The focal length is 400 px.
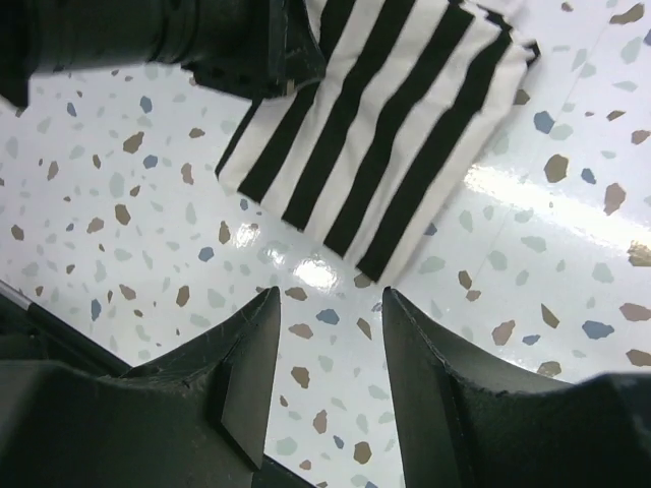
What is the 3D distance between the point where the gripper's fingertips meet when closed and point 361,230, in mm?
164

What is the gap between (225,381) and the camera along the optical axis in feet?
0.249

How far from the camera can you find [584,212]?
268mm

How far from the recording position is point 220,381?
7.3cm

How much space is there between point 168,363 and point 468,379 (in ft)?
0.186

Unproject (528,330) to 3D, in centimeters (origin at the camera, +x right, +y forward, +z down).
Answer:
(13.8, 28.2, 5.7)

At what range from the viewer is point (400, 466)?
12.33 inches

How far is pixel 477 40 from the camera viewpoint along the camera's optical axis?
273 millimetres

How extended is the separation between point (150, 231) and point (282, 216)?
13.3 cm

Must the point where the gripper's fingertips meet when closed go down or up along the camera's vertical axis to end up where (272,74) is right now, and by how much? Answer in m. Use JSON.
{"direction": "up", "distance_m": 0.111}

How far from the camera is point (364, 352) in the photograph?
1.035 ft

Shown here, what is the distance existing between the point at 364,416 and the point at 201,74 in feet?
0.892

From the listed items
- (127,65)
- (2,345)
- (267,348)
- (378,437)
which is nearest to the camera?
(267,348)

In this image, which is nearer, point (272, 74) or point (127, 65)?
point (127, 65)

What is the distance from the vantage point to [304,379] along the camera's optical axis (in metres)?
0.331

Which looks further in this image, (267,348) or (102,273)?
(102,273)

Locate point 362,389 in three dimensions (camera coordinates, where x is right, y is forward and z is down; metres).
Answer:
(0.023, 0.318, 0.111)

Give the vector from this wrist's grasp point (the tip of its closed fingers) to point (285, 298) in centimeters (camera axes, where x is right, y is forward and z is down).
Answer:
(-3.9, 18.2, 2.2)

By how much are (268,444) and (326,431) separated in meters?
0.056

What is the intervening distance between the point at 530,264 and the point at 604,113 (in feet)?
0.361

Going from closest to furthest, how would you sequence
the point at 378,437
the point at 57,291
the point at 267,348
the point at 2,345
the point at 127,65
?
the point at 267,348
the point at 127,65
the point at 378,437
the point at 2,345
the point at 57,291

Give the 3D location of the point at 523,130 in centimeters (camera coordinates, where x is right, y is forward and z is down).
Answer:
(13.1, 27.5, -8.3)

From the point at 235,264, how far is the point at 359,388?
145mm

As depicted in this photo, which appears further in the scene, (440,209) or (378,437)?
(378,437)

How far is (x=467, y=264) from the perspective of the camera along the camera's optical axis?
290 mm

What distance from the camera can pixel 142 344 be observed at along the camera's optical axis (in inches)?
14.74

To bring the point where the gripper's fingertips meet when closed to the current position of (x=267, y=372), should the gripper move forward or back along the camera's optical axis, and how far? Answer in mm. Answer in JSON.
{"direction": "back", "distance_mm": 29}
